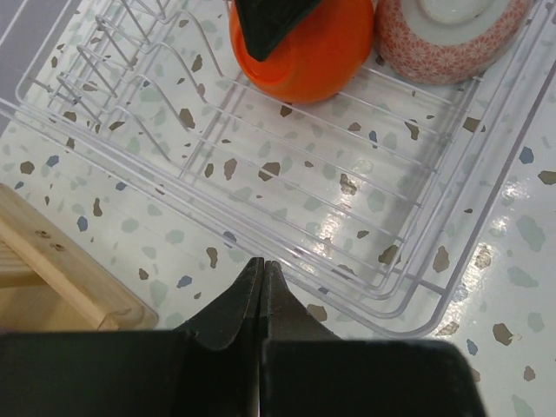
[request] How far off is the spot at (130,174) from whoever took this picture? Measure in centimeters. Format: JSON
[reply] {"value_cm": 33.7}
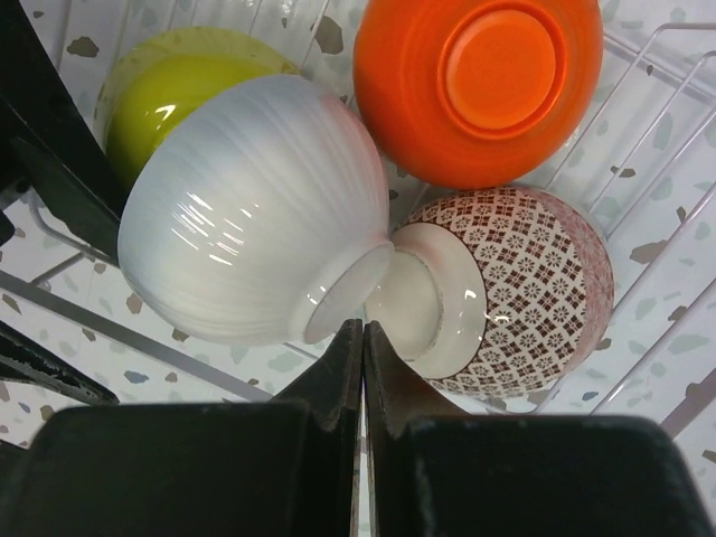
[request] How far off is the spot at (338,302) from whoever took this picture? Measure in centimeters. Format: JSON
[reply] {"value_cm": 16.4}
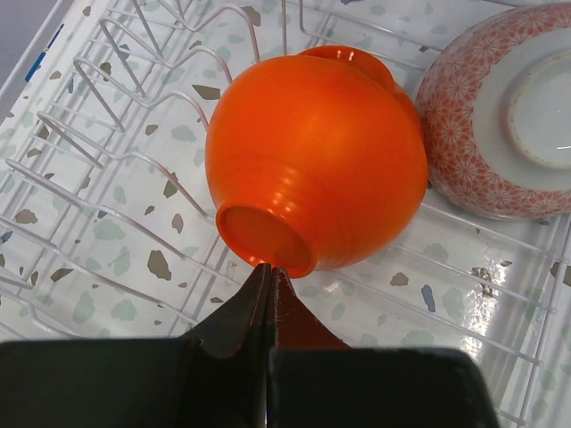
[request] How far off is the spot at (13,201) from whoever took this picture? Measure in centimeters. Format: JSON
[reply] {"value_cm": 27.6}
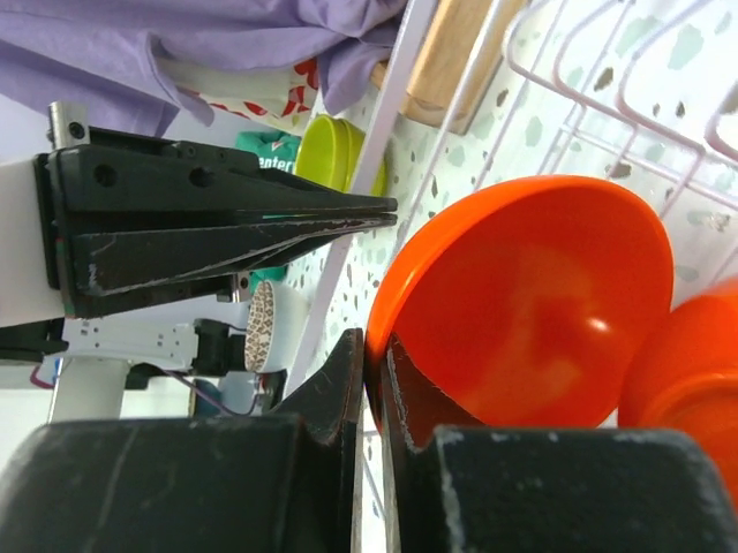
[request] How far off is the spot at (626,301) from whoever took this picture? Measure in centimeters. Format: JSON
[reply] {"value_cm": 17.2}
